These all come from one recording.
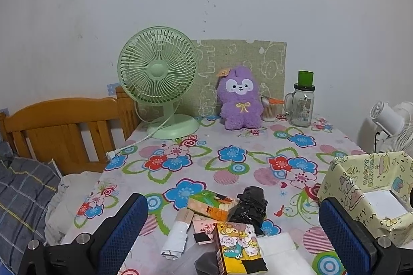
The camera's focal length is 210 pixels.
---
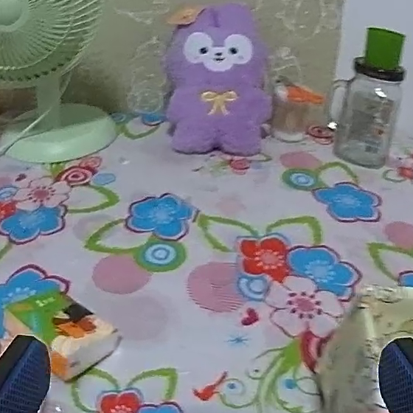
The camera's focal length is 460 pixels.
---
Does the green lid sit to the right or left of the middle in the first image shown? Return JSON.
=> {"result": "right"}
